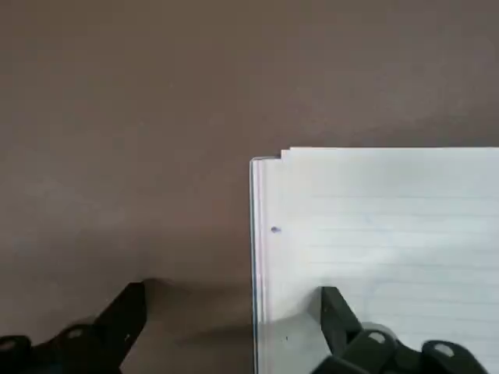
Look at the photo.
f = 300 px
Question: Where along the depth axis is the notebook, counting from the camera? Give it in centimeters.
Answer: ~14.2 centimetres

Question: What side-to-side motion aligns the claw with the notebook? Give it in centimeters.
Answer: right 7.6 centimetres

